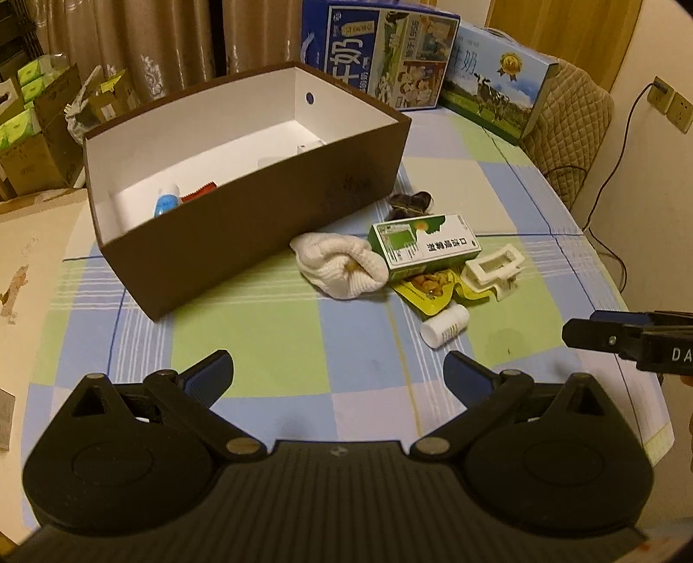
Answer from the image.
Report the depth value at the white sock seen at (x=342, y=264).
299 mm
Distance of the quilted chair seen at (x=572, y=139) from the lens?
707 mm
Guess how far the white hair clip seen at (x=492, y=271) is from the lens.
340 mm
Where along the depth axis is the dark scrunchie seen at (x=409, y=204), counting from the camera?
360 mm
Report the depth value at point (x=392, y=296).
338 mm
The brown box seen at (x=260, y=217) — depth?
296 mm
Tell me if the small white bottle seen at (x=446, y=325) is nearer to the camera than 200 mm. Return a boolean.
False
